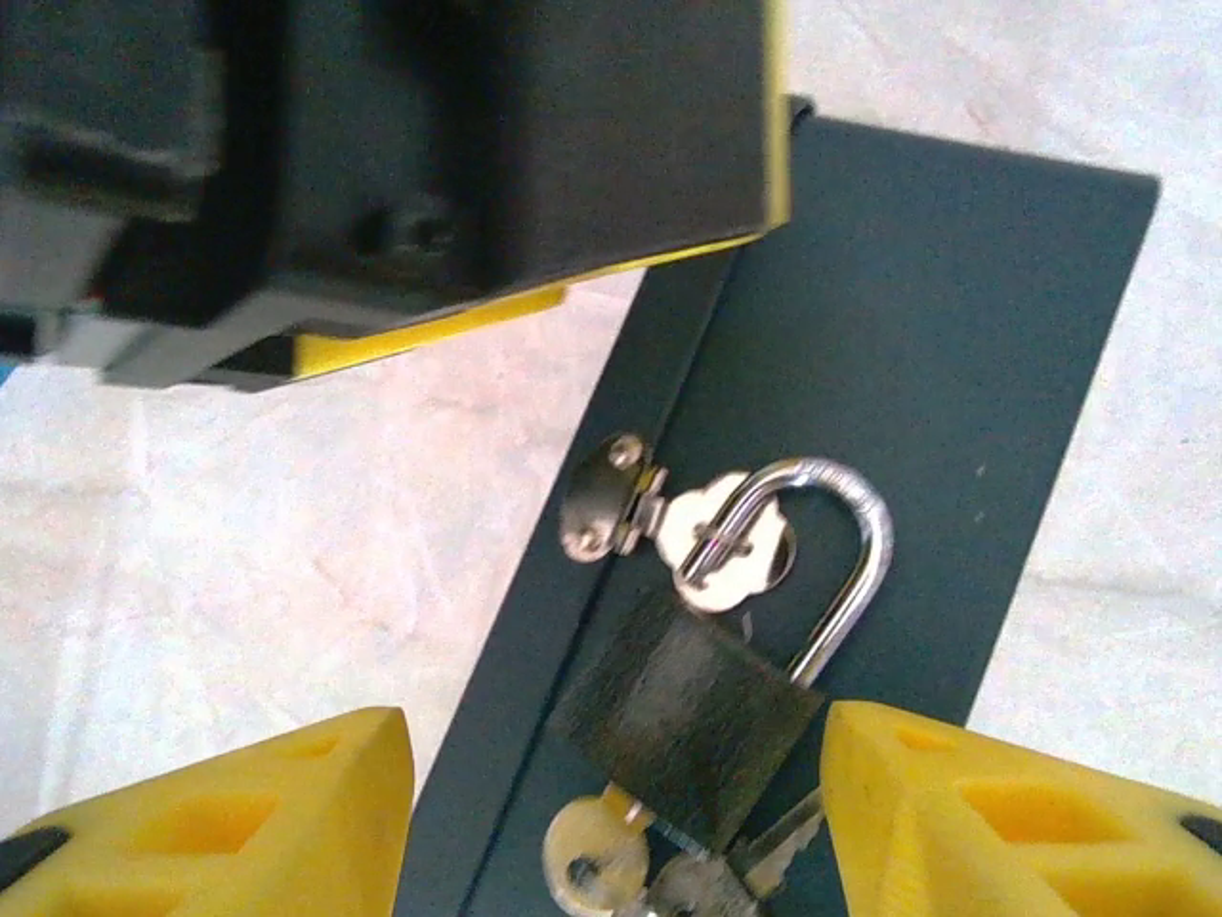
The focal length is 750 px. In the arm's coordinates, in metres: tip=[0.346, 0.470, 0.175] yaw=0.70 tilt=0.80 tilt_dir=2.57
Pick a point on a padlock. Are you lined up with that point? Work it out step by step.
Padlock: at (690, 717)
Where the gripper would land if lowered vertically: (663, 732)
Error right in the image ~ 0.004 m
Error up in the image ~ 0.002 m
Image right, in the arm's axes = (cos(yaw), sin(yaw)) = (cos(0.70), sin(0.70)) = (0.765, 0.644)
Image up, in the arm's axes = (-sin(yaw), cos(yaw)) = (-0.644, 0.765)
Move = error right * image right + error up * image up = 0.004 * (0.765, 0.644) + 0.002 * (-0.644, 0.765) = (0.002, 0.004) m
Target = tip + move = (0.346, 0.470) + (0.002, 0.004) = (0.348, 0.474) m
Distance to move = sqrt(0.002**2 + 0.004**2) = 0.004 m
Lined up (within 0.02 m)? 0.004 < 0.02, so yes
